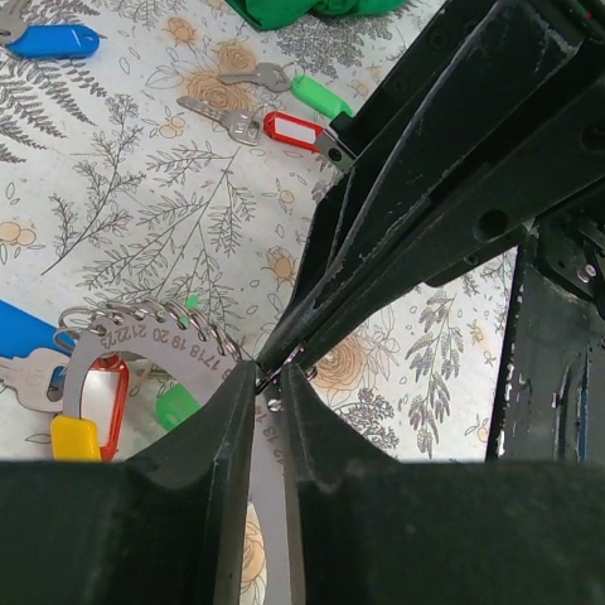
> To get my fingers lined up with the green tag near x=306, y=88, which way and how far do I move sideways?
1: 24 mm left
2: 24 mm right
2
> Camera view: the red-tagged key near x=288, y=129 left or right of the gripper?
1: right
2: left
1
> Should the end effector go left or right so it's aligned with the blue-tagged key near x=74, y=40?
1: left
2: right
1
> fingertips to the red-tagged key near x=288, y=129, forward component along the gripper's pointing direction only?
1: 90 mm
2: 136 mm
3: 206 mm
3
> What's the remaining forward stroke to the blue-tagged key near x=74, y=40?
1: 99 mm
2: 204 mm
2
